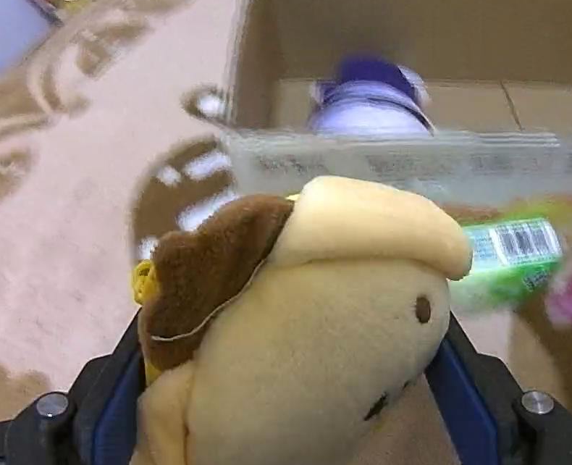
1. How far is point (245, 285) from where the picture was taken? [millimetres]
91 millimetres
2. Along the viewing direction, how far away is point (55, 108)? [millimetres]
350 millimetres
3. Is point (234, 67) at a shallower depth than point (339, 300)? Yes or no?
no
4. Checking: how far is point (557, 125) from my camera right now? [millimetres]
268 millimetres
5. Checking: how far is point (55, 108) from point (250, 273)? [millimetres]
347 millimetres
